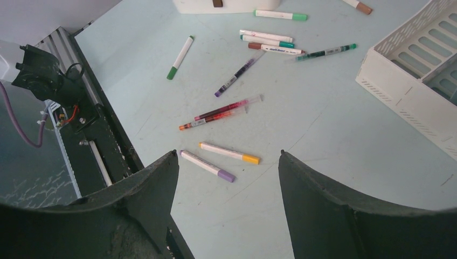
Relative to the purple-capped marker at 221,172, the gripper is on the right.
Keeping the gripper fixed, to line up with it the yellow-capped marker at 246,157 would have to be pushed in this view to the left.
